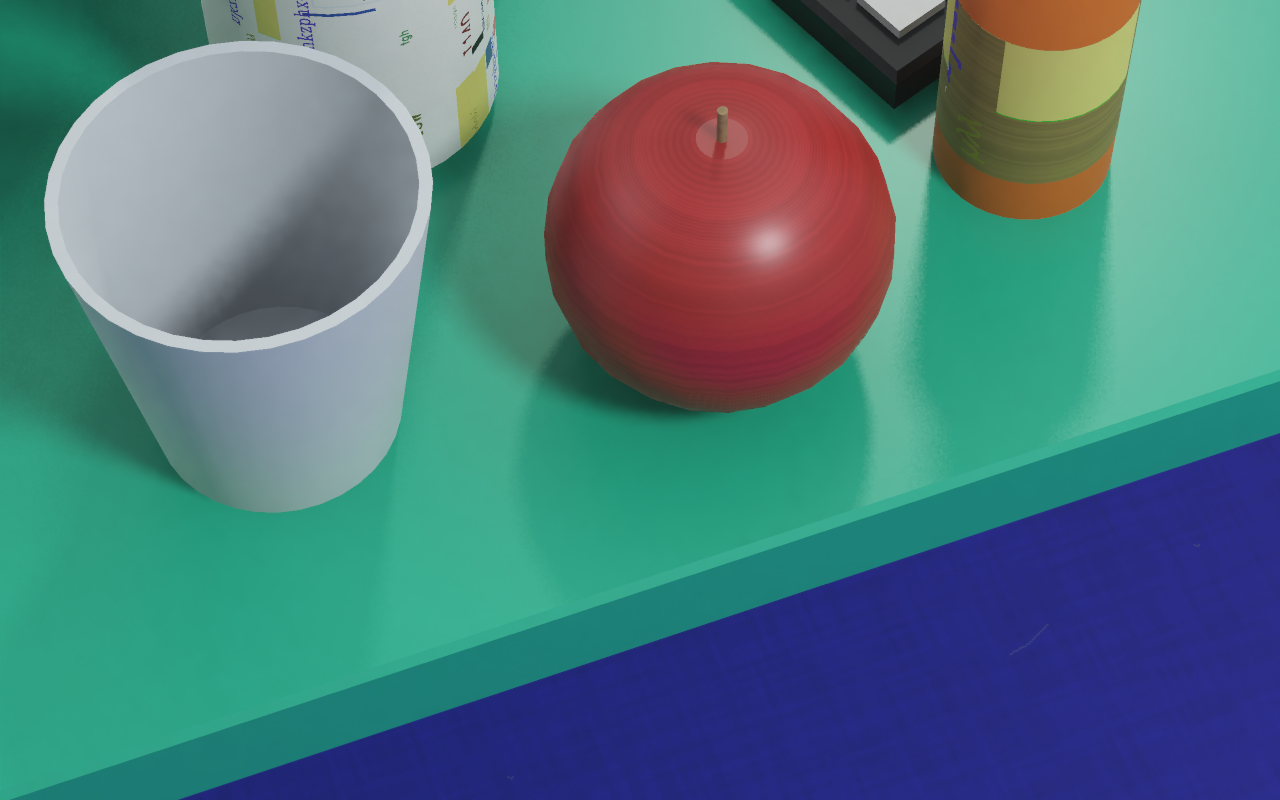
**Is the surface at (1063, 718) nearer the camera than the cup at (250, 248) is?**
No.

**camera to the surface at (591, 63) distance pls
(in cm)**
About 84.1 centimetres.

**So how far away from us is the surface at (901, 90) in this picture? (in cm)**
About 82.5 centimetres.

**Please verify whether the lens is less than 200 centimetres from the surface at (1064, 345).**
Yes.

**Checking: how far is the surface at (81, 616) from my camera right now? (in cm)**
About 75.2 centimetres.

**Give the depth of the surface at (327, 344) relative to the camera. (in cm)**
About 69.7 centimetres.

